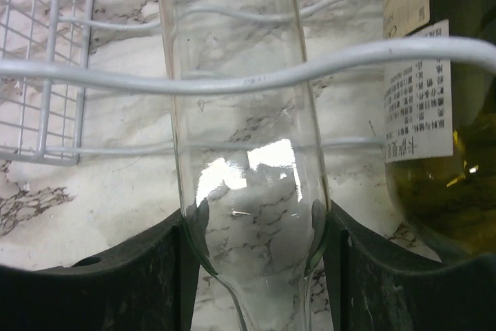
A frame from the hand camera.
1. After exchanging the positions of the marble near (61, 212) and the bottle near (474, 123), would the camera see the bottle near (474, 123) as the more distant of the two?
Yes
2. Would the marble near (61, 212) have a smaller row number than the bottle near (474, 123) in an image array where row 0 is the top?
No
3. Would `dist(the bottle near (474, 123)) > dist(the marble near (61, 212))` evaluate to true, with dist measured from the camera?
No
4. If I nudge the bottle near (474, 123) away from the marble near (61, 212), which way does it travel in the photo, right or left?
Right
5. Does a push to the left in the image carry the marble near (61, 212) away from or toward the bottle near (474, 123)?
Away from
